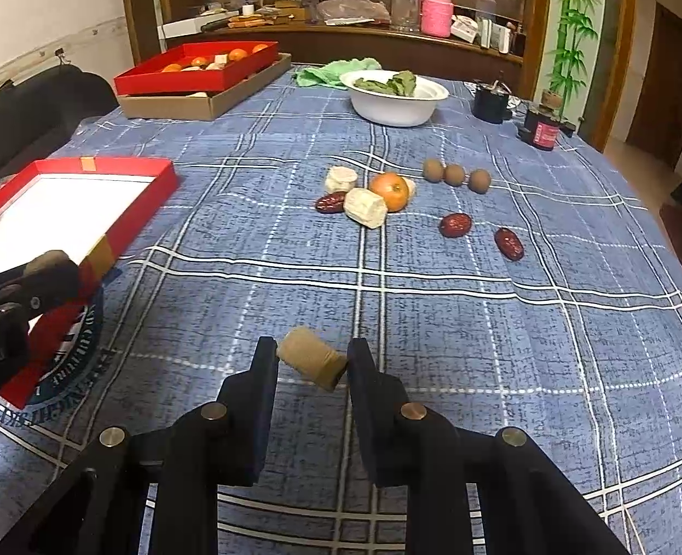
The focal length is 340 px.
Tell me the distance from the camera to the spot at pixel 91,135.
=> 405 millimetres
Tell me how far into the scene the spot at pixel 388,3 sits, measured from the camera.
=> 804 millimetres
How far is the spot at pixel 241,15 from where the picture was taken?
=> 865 millimetres
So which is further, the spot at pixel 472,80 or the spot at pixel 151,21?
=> the spot at pixel 151,21
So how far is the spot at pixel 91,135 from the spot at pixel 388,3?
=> 947 millimetres
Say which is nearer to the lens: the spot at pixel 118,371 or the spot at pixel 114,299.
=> the spot at pixel 118,371
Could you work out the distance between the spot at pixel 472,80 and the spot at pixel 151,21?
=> 1329 millimetres
